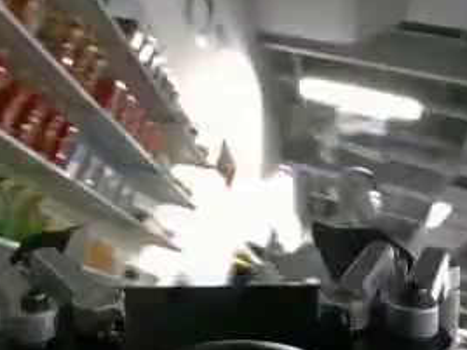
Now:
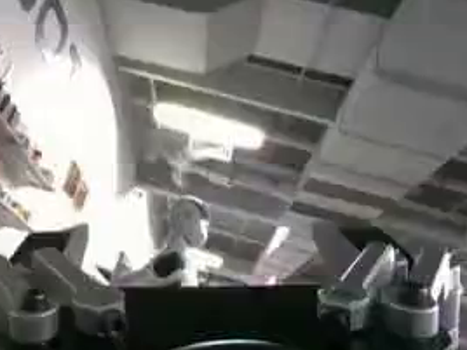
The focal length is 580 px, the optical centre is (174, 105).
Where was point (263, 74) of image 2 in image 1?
[418, 40]
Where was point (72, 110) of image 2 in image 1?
[221, 89]
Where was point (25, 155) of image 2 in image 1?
[183, 134]
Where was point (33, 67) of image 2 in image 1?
[184, 47]
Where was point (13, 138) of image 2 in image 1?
[173, 117]
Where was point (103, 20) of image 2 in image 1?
out of view
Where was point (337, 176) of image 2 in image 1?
out of view
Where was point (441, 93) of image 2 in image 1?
out of view
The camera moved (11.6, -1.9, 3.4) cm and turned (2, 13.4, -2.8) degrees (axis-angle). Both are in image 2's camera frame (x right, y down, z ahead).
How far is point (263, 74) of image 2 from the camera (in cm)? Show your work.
Same point in image 1: (418, 40)
Lens distortion: small
Corrected for the turn = (418, 40) rotated by (-2, -13.4, 2.8) degrees = (272, 72)
Shift in x = 272 − 263 = 9 px, too small to triangulate
Depth by eye ≈ 620.7 cm
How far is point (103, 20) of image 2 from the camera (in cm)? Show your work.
Same point in image 1: out of view, so can't triangulate
Depth by eye ≈ 551.5 cm
